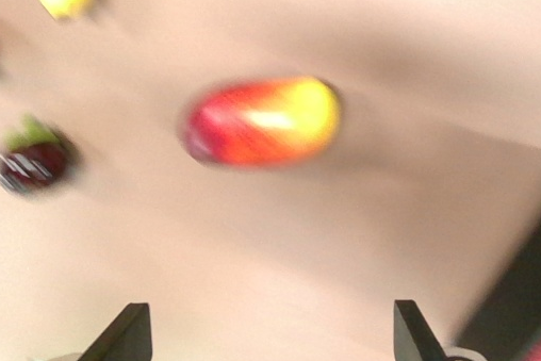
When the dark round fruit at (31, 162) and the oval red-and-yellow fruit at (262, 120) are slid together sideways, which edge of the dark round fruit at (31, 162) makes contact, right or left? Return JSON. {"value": "right"}
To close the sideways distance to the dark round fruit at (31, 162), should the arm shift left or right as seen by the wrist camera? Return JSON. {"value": "left"}
